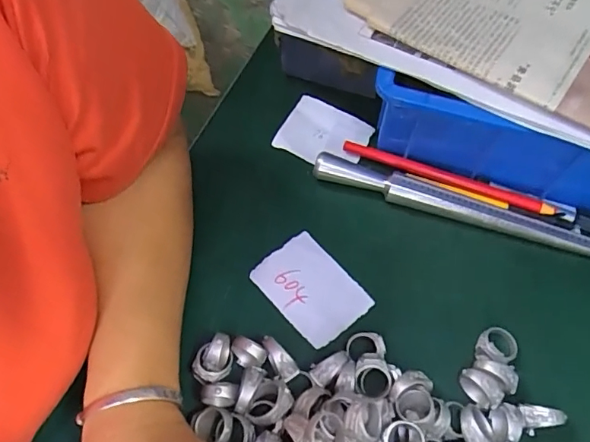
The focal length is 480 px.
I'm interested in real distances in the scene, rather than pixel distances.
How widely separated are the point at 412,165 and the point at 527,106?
100 millimetres

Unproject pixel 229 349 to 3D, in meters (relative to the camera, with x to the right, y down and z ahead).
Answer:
(-0.044, 0.086, 0.318)

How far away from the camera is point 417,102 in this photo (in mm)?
317

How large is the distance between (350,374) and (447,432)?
68 mm

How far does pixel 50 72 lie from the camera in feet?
0.644

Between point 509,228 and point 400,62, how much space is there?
14.8 cm

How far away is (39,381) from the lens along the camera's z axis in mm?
242

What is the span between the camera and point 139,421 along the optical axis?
0.795 ft

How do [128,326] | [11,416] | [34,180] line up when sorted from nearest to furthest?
[34,180], [11,416], [128,326]

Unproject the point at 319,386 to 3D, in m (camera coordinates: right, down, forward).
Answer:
(0.016, 0.106, 0.305)

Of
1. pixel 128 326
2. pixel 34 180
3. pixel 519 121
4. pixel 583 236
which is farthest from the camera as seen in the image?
pixel 583 236

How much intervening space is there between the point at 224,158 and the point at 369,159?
0.123m

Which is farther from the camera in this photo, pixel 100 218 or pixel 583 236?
pixel 583 236

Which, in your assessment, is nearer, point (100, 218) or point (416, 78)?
point (100, 218)

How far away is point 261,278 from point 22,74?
0.688 ft

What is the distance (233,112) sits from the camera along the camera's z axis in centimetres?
41.8

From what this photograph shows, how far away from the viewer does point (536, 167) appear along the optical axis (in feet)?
1.187

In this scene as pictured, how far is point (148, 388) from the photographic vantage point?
257 mm

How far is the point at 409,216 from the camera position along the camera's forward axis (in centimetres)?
37.4

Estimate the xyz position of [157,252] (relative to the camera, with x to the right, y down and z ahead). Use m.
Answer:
(-0.086, 0.020, 0.298)

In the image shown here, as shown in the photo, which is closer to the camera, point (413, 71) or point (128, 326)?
point (128, 326)

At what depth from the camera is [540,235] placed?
0.356 metres

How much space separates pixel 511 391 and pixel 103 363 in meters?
0.250
